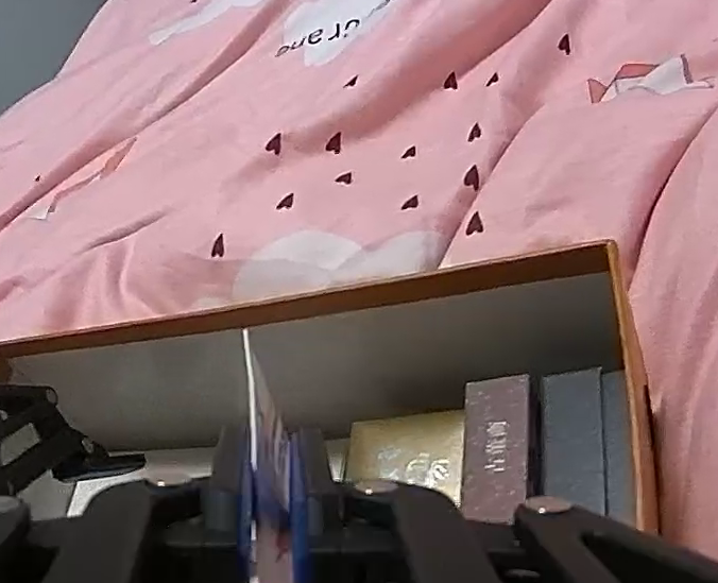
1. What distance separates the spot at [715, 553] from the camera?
244 mm.
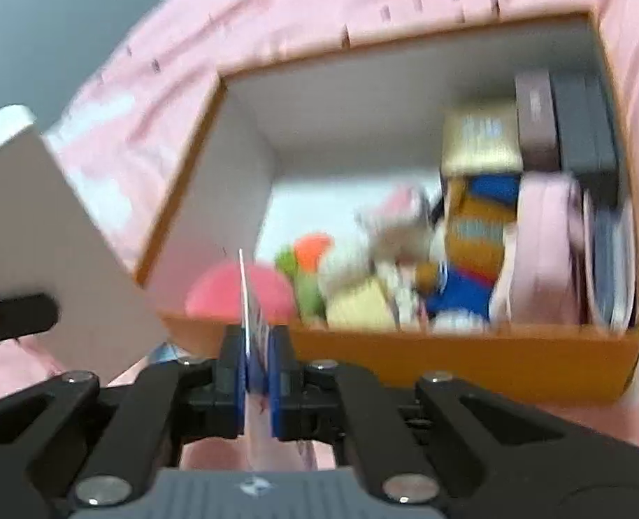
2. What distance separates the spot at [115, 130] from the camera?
518 mm.
